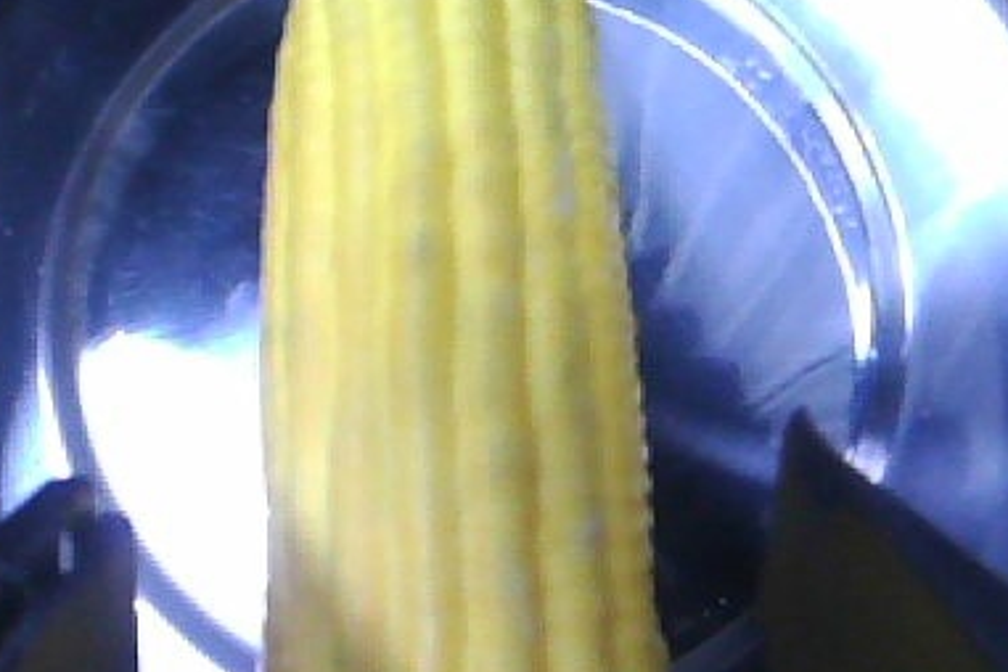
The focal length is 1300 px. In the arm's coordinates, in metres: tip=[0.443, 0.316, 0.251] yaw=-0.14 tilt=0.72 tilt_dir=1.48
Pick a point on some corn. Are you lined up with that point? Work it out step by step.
Corn: at (466, 369)
Going straight down, the gripper lands at: (450, 562)
Offset right in the image ≈ 0.002 m
Offset up in the image ≈ 0.015 m
Image right, in the arm's axes = (cos(yaw), sin(yaw)) = (cos(-0.14), sin(-0.14)) = (0.990, -0.140)
Image up, in the arm's axes = (-sin(yaw), cos(yaw)) = (0.140, 0.990)
Move = offset right × image right + offset up × image up = 0.002 × (0.990, -0.140) + 0.015 × (0.140, 0.990) = (0.004, 0.015) m
Goal = tip + move = (0.443, 0.316) + (0.004, 0.015) = (0.447, 0.331) m
Length of the move = √(0.004² + 0.015²) = 0.016 m
Lined up (within 0.02 m)? 0.016 < 0.02, so yes
